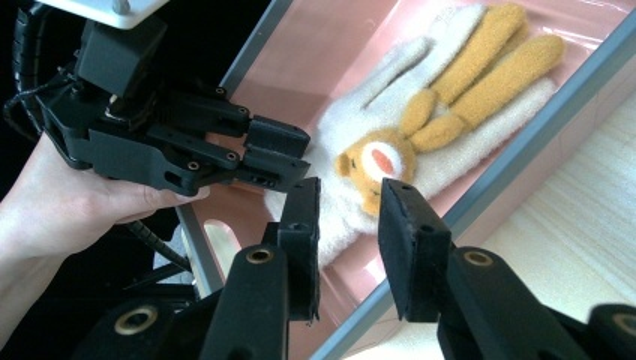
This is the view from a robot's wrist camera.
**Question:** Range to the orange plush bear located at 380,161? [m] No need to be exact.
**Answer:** approx. 0.18 m

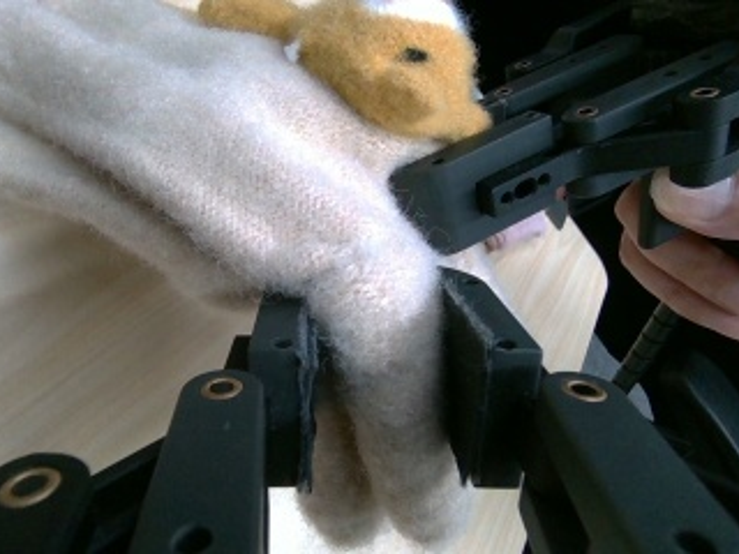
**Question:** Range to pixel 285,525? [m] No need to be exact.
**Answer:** approx. 0.19 m

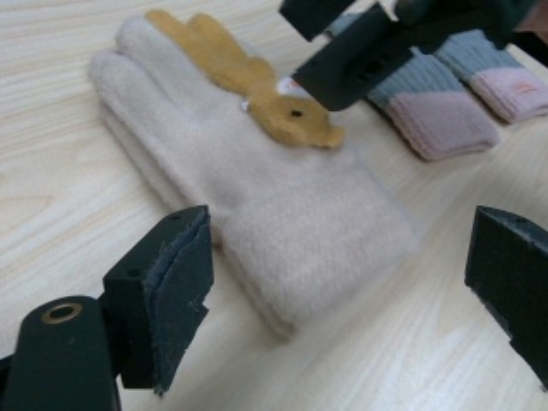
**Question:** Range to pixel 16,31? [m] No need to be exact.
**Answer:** approx. 0.23 m

